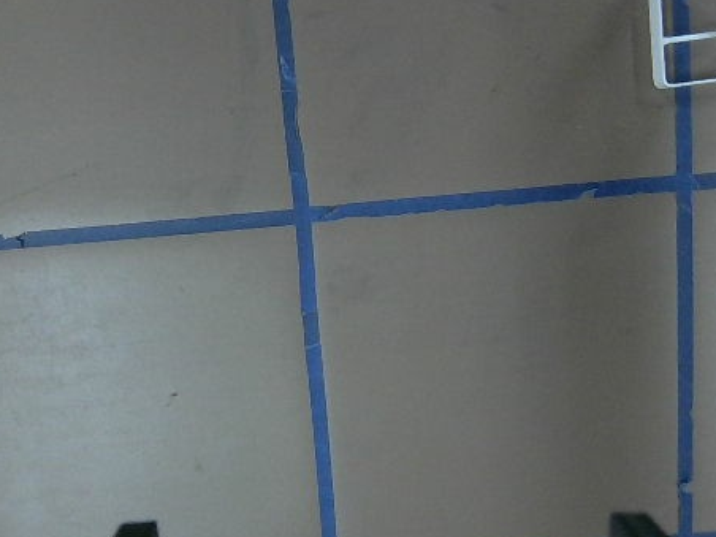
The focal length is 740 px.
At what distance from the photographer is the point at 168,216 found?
452 millimetres

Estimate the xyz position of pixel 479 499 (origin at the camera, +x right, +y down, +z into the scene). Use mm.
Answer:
(80, 153, 491)

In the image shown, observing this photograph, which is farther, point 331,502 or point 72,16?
point 331,502

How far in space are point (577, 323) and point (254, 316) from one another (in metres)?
0.205

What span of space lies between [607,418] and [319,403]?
187 millimetres

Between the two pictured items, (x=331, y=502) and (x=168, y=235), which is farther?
(x=331, y=502)

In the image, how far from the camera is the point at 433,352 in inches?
18.62

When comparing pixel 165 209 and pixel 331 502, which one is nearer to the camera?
pixel 165 209

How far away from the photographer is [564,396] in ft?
1.576

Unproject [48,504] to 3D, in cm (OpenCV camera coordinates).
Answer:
(-20.7, 15.8, 48.1)

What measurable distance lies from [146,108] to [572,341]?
0.993 ft

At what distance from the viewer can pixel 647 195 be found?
460mm

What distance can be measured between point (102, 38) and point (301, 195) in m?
0.151

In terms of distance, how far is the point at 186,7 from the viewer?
0.431m

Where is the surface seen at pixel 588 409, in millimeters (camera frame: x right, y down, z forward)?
(149, 91, 482)

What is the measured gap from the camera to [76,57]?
1.424 ft

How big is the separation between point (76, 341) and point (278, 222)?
0.151 m

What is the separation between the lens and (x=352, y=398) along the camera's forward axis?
47.6 cm

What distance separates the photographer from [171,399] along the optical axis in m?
0.473

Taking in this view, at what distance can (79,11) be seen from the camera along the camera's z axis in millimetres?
430

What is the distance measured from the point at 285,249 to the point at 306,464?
0.472ft
